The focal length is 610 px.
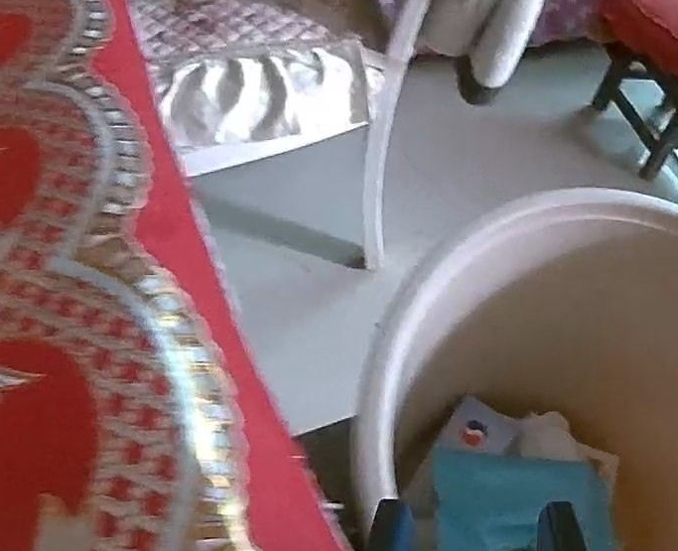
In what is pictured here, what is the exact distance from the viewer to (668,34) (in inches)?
40.23

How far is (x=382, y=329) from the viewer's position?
229mm

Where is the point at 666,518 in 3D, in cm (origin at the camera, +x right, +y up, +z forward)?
(23.3, -17.3, 36.9)

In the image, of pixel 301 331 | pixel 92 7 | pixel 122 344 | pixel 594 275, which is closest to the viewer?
pixel 122 344

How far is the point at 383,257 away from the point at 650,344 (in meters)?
0.77

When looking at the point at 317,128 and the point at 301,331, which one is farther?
the point at 301,331

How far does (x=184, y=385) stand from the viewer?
166 millimetres

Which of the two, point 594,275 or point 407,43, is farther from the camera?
point 407,43

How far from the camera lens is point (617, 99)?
128.8 cm

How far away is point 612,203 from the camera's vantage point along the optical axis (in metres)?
0.27

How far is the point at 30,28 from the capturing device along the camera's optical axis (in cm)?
25.7

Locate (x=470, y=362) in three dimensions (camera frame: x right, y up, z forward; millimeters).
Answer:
(80, -53, 365)

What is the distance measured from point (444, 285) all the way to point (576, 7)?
4.689 feet

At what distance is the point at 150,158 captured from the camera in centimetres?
22.3

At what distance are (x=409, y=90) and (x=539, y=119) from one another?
304 mm

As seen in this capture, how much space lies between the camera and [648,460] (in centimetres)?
38.9

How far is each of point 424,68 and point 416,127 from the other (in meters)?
0.21

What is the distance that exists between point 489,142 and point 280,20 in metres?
0.68

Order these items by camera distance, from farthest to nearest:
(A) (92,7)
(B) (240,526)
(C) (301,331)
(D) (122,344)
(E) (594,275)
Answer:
(C) (301,331) > (E) (594,275) > (A) (92,7) > (D) (122,344) > (B) (240,526)

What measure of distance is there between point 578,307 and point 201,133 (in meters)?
0.48

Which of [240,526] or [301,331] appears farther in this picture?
[301,331]

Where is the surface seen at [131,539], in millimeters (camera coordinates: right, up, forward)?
(-56, -64, 140)

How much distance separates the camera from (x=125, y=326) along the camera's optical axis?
0.17 meters
